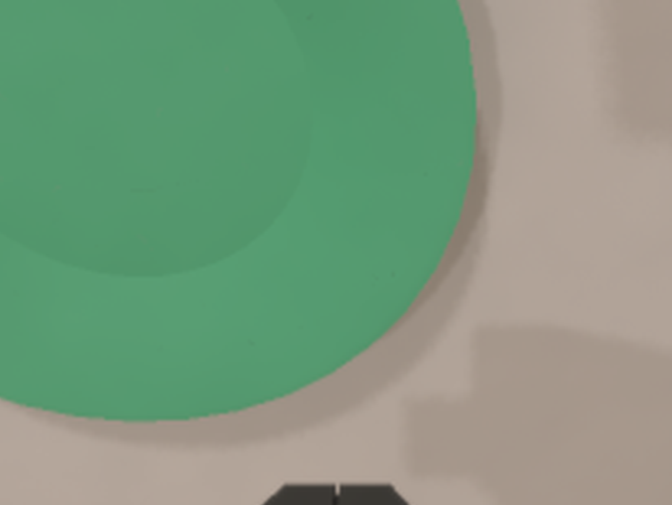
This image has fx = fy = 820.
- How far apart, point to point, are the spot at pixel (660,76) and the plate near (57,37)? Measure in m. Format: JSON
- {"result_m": 0.139}
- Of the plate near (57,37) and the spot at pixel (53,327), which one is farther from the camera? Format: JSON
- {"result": "spot at pixel (53,327)"}
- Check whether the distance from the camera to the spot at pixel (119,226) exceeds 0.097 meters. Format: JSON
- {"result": true}
